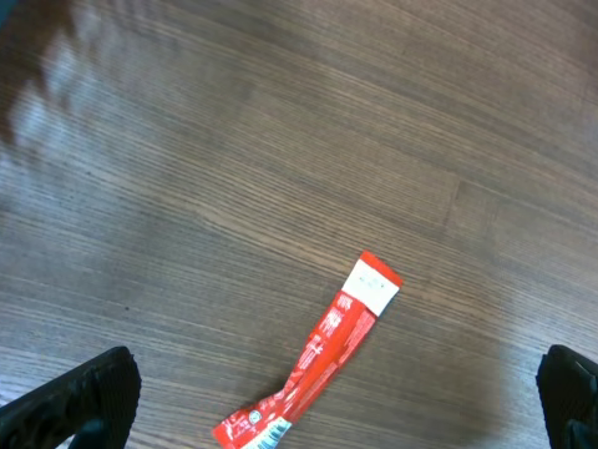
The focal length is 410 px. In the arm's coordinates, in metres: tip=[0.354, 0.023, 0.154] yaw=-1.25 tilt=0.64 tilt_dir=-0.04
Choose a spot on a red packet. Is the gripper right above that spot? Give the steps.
Red packet: pixel (256, 425)
Going straight down, the gripper lands at: (269, 313)
Gap right in the picture ≈ -0.006 m
Gap up in the picture ≈ -0.066 m
Picture right, in the arm's axes = (cos(yaw), sin(yaw)) = (cos(-1.25), sin(-1.25)) = (0.315, -0.949)
Picture up, in the arm's axes = (-sin(yaw), cos(yaw)) = (0.949, 0.315)
Move = gap right · picture right + gap up · picture up = -0.006 · (0.315, -0.949) + (-0.066) · (0.949, 0.315) = (-0.065, -0.015) m
Target = tip + move = (0.354, 0.023) + (-0.065, -0.015) = (0.289, 0.008) m
Length of the move = √((-0.065)² + (-0.015)²) = 0.067 m
Lined up (within 0.02 m)? 0.067 ≥ 0.02, so no
